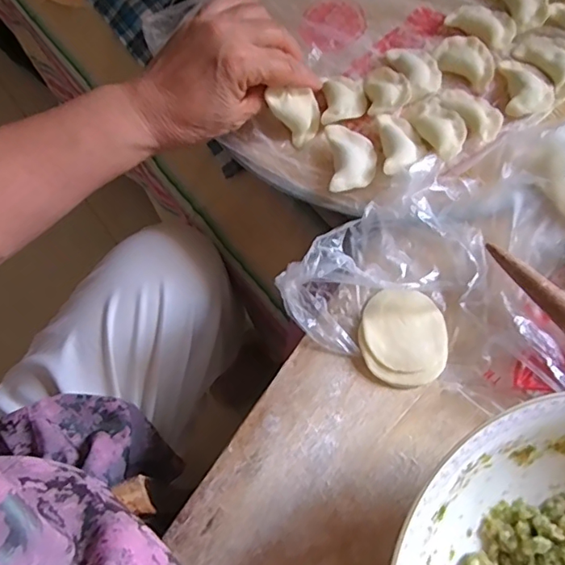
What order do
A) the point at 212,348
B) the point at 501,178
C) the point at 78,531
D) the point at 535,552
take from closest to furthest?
the point at 78,531 → the point at 535,552 → the point at 501,178 → the point at 212,348

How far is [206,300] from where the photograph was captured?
45.2cm

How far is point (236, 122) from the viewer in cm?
35.5

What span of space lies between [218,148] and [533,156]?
0.283 metres

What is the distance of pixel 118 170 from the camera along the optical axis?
0.336 meters

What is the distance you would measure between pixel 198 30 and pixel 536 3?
0.285m

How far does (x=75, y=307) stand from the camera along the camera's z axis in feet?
1.406

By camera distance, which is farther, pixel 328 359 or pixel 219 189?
pixel 219 189

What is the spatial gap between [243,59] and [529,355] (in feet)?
0.850

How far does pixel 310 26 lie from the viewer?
0.433m

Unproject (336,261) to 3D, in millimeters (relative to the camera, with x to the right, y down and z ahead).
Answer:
(34, -13, 309)

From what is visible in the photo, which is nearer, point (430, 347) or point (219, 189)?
point (430, 347)

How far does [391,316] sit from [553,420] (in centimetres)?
11.1

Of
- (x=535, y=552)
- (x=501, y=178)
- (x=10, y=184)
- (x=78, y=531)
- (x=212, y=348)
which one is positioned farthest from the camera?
(x=212, y=348)

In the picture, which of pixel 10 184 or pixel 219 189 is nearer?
pixel 10 184

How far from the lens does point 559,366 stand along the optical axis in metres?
0.301

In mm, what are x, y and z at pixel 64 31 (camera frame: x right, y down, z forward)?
(-279, -321, 640)

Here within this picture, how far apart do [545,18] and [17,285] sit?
2.622 feet

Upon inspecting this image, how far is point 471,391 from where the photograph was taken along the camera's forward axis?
317 millimetres

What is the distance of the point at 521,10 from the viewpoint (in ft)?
1.354

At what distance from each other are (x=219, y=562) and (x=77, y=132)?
272 millimetres

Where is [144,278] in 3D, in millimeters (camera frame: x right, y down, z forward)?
(-116, -4, 422)

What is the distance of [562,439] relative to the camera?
262 mm
